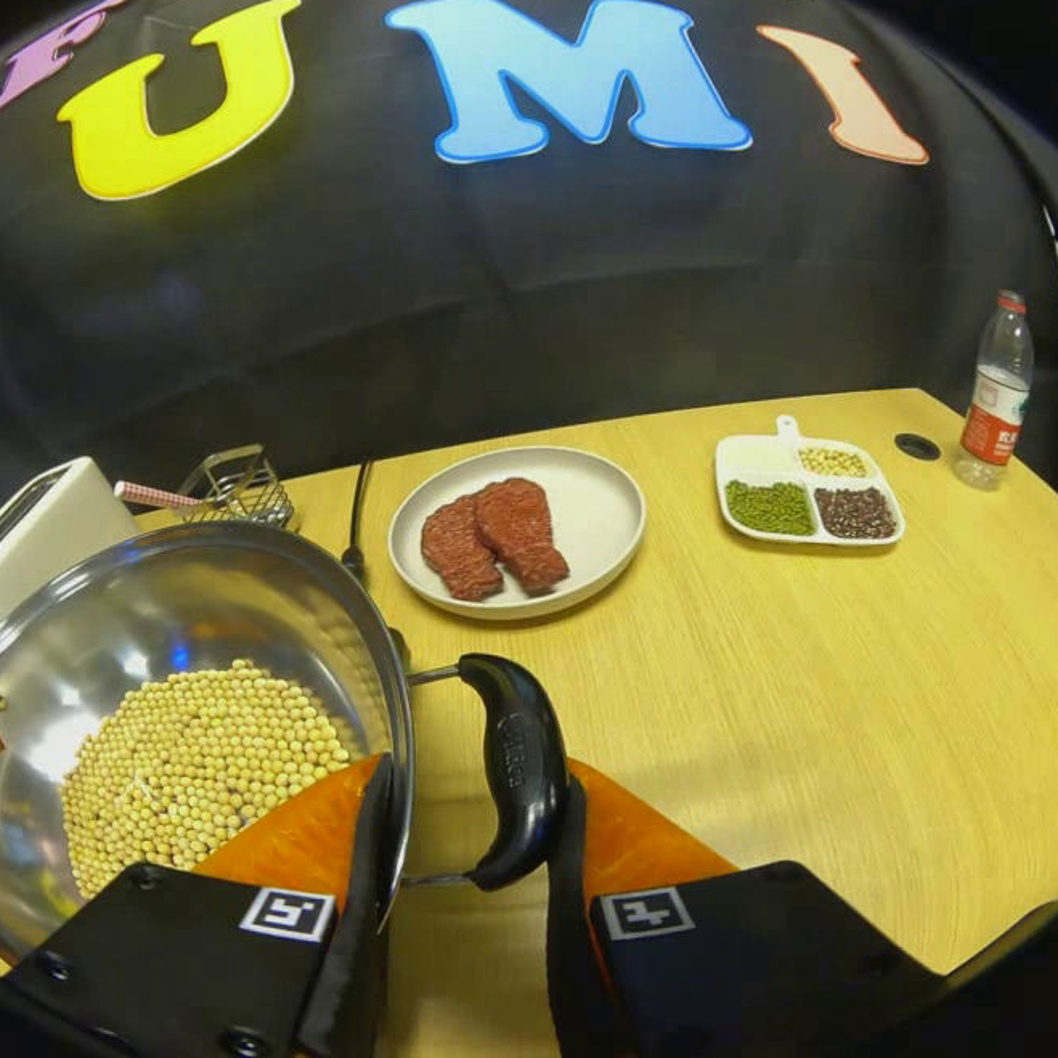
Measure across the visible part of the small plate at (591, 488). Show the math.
Real size ≈ 20.7 cm
Edge pixels: (389, 533), (642, 533)
Size in the image = 642 - 389 = 253 px
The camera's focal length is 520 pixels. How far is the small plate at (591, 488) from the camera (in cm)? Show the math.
Distance = focal length * real size / size in the image = 520 * 20.7 / 253 = 42.5 cm
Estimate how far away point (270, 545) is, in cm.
20.7
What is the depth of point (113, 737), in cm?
20.9
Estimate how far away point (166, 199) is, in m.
0.384
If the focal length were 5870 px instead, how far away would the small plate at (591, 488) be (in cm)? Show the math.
Distance = focal length * real size / size in the image = 5870 * 20.7 / 253 = 480.3 cm
